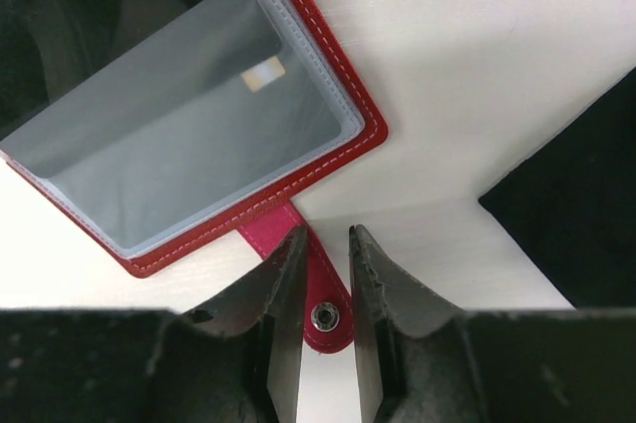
Question: To keep the part of the black cloth located at 625,207 in the shot while discarding one half, left or right, which half goes?
Answer: Left.

Question: Would lifting the black cloth located at 625,207 straight up in the picture leave it on the left side of the image?
Answer: No.

Question: Suppose a robot drags the card holder located at 179,104 a little to the right. Relative to the image, is that away from the centre or toward the centre?
Answer: Toward the centre.

